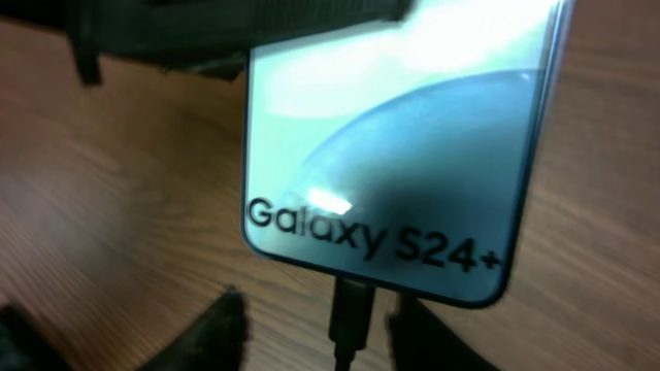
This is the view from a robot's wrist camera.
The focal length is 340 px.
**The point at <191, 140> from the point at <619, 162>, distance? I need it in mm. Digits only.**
372

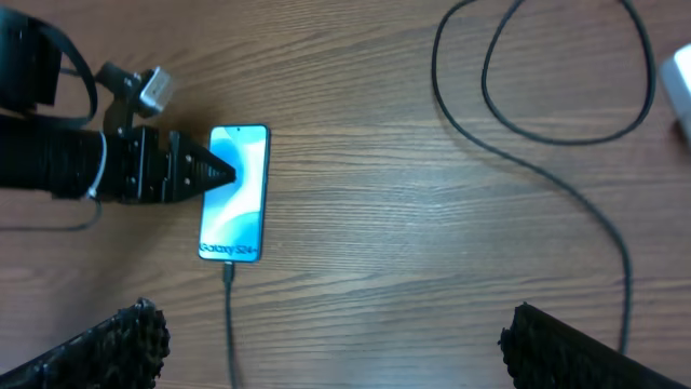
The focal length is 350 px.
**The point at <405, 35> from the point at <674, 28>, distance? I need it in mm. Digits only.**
272

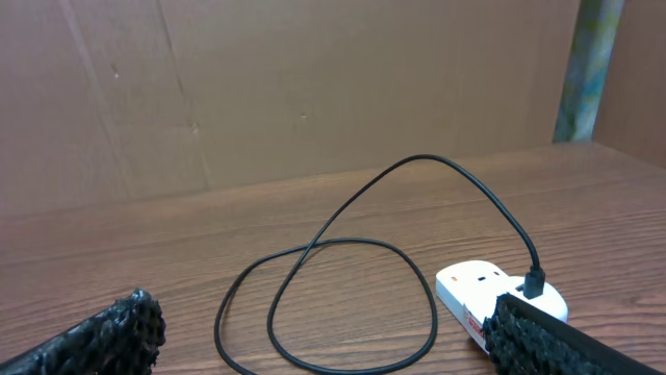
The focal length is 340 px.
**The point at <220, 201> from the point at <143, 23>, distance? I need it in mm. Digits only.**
309

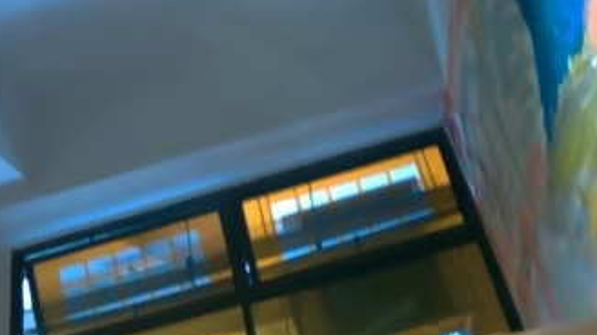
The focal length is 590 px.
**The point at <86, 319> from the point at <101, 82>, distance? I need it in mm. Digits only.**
1258

